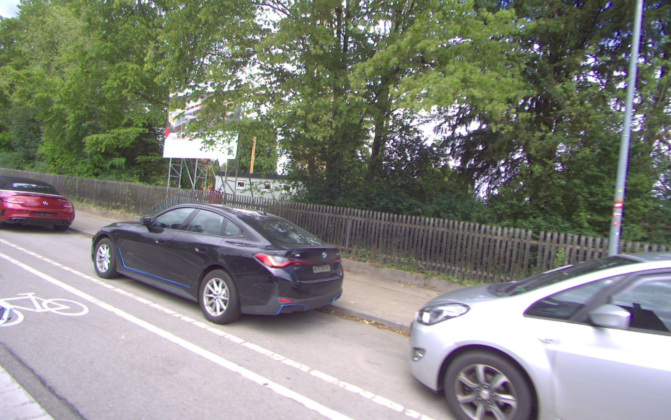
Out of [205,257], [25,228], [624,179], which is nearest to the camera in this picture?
[205,257]

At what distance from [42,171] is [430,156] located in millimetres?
21699

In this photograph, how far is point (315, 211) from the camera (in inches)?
373

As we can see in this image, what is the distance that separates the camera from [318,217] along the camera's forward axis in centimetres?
991

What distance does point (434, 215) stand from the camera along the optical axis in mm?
9325

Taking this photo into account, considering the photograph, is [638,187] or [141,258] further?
[638,187]

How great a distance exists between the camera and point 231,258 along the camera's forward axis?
4241 millimetres

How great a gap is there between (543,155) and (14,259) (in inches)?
421

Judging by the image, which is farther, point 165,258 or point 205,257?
point 165,258

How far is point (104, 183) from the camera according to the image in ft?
50.2

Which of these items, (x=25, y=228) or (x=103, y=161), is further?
(x=103, y=161)

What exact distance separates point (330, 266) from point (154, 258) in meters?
2.61

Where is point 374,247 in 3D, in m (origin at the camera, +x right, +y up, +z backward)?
(0.92, -0.65, -8.32)

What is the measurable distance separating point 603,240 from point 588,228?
0.52 meters

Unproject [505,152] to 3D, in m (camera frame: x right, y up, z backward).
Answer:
(3.79, 1.45, -7.76)

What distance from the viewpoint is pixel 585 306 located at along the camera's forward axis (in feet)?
8.23

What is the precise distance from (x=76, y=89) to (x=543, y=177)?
20.0 metres

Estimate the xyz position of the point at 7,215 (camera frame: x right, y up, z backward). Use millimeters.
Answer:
(-8592, 110, -8981)

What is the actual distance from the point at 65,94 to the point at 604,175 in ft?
66.3

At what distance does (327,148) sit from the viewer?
9.99 meters

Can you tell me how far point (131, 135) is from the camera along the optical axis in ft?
52.6

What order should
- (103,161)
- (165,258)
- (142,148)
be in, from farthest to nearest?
(142,148)
(103,161)
(165,258)

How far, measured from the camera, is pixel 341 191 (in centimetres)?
985
